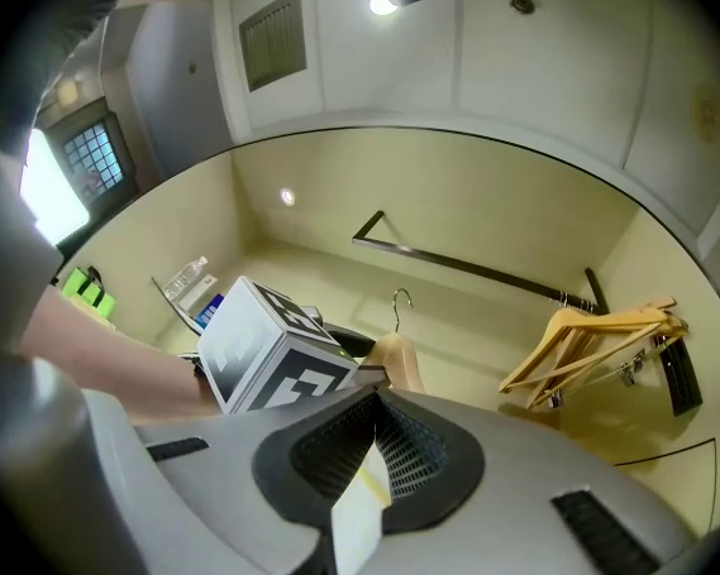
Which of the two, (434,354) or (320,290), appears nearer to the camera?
(434,354)

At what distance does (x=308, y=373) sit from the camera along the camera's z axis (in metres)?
0.11

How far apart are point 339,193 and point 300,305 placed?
47.2cm

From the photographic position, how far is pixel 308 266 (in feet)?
3.09

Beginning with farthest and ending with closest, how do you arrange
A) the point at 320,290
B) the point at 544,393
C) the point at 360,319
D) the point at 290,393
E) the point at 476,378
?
the point at 320,290 > the point at 360,319 > the point at 476,378 > the point at 544,393 > the point at 290,393

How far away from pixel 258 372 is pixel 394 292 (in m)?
0.71

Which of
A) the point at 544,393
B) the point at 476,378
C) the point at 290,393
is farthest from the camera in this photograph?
the point at 476,378

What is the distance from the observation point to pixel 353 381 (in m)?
0.18

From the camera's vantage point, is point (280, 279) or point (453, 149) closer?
point (453, 149)

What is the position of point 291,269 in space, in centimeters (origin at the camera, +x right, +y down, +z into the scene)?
(-33.9, -8.7, 93.4)

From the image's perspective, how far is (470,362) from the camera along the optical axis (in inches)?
21.42

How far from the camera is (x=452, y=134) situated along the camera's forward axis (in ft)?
1.31

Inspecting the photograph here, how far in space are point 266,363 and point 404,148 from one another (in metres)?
0.62

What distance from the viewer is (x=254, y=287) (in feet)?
0.41

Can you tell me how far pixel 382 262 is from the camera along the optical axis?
856mm

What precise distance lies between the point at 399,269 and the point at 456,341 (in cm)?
39.3

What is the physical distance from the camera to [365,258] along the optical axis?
0.90 metres

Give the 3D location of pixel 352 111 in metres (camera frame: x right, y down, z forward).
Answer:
(-0.043, -0.669, 0.585)

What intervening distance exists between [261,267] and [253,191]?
0.42 metres

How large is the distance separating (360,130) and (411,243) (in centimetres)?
43.3

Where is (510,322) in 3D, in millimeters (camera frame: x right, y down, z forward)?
(577, 138, 608)

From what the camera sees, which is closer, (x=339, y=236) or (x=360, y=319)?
(x=360, y=319)

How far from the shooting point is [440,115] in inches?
18.25
